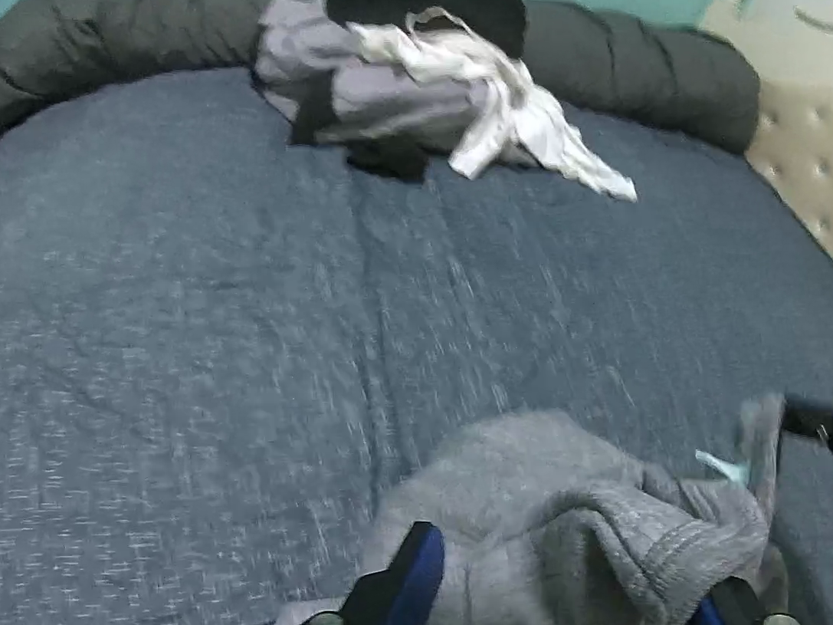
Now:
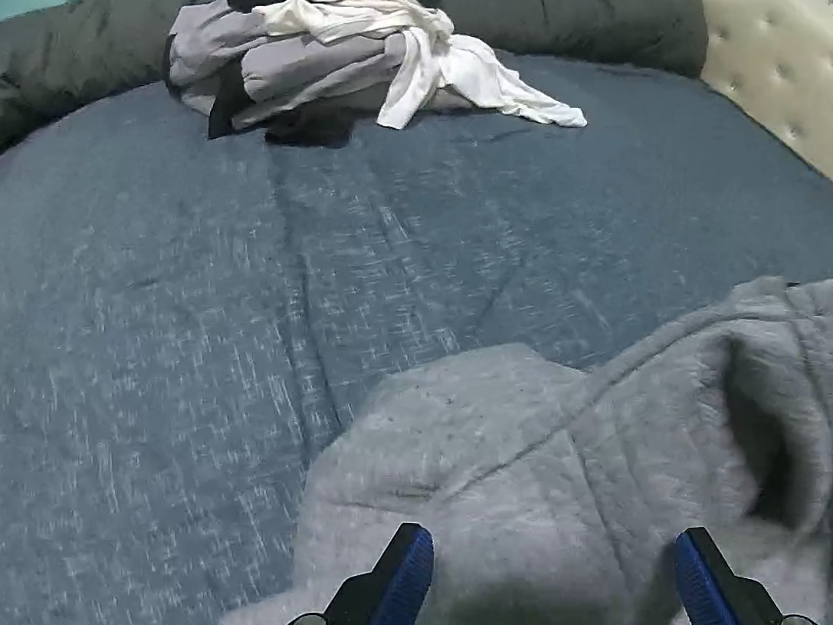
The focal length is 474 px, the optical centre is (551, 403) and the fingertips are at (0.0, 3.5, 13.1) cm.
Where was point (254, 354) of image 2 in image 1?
[331, 380]
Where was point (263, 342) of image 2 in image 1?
[340, 370]
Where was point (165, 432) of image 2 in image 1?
[243, 434]
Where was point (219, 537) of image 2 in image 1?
[287, 536]
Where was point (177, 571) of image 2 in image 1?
[244, 560]
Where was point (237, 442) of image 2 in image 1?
[312, 457]
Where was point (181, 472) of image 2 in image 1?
[257, 473]
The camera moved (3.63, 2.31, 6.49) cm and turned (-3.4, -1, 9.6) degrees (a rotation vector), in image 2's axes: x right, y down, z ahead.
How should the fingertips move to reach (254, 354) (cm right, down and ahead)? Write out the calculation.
Same point in image 1: (331, 380)
Lens distortion: too large to triangulate
Depth: about 27.7 cm
Right of the camera: about -20.3 cm
Down from the camera: about -3.3 cm
From the fingertips = (right, down, depth) - fingertips = (-20.3, -3.3, 27.7) - (0.0, 3.5, 13.1) = (-20.3, -6.8, 14.6) cm
Would closing now pinch that exact spot? no
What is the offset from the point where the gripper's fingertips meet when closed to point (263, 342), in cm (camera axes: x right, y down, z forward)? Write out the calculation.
Same point in image 1: (340, 370)
Lens distortion: too large to triangulate
Depth: about 28.4 cm
Right of the camera: about -20.0 cm
Down from the camera: about -4.2 cm
From the fingertips = (right, down, depth) - fingertips = (-20.0, -4.2, 28.4) - (0.0, 3.5, 13.1) = (-20.0, -7.7, 15.3) cm
Would closing now pinch that exact spot? no
